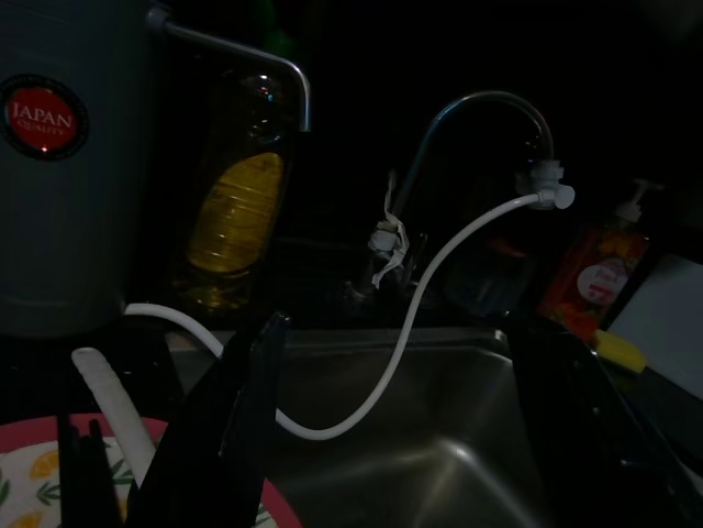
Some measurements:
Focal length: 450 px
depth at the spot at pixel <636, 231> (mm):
662
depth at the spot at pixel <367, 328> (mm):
543
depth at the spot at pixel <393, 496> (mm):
575
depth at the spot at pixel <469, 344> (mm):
648
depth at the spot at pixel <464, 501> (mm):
614
